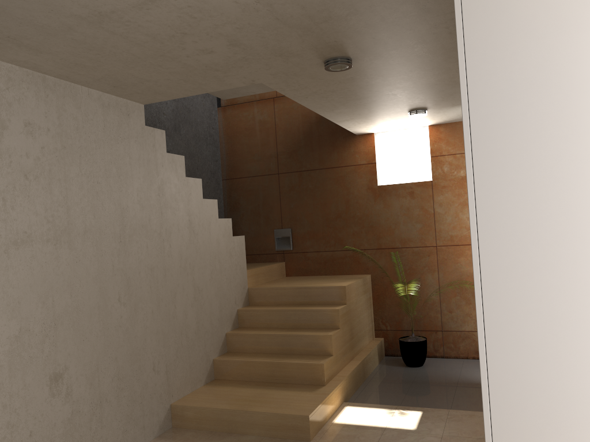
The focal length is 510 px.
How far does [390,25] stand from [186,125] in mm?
3655

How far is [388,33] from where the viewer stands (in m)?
2.76

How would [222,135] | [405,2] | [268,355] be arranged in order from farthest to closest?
[222,135]
[268,355]
[405,2]

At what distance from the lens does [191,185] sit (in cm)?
444

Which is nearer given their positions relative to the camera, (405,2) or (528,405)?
(528,405)

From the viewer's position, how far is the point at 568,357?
1508mm

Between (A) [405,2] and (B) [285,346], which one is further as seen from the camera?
(B) [285,346]

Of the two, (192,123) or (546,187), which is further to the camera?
(192,123)

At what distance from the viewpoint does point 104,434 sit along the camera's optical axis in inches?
130

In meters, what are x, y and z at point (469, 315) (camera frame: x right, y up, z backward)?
(1.85, -1.00, -5.41)

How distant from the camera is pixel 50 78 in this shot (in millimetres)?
3102

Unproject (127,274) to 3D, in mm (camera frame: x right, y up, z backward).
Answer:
(-1184, -381, -3614)

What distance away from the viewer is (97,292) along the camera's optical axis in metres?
3.33

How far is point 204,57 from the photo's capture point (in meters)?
2.95

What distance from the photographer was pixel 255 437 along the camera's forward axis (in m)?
3.66

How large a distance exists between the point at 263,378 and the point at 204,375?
518 millimetres

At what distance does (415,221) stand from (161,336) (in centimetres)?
303

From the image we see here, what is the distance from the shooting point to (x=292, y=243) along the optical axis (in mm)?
6162

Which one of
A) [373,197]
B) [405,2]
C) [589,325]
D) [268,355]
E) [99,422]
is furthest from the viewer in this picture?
[373,197]

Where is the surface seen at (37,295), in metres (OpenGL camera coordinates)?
(-1.47, -0.43, -2.91)

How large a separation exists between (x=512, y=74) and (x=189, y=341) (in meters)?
3.43

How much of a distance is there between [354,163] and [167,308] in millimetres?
2837

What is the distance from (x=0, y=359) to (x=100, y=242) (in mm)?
961
